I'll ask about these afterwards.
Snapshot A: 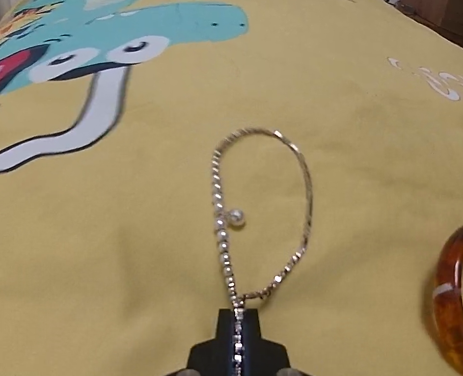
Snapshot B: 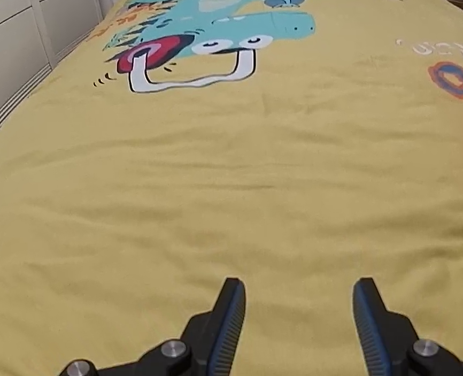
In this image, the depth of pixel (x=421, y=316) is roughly 8 in.
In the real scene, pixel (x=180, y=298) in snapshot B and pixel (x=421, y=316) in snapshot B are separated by 8 in, point to point.
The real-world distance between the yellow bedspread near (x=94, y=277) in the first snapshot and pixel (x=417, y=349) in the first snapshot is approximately 6 in.
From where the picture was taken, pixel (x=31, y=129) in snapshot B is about 23 in away.
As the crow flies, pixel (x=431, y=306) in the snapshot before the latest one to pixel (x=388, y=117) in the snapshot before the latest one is 6 in.
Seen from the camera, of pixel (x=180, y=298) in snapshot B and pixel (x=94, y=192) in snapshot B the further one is pixel (x=94, y=192) in snapshot B.
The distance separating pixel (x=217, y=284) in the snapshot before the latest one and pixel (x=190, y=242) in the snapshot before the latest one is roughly 1 in.
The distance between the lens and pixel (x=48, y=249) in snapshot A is 5 in.
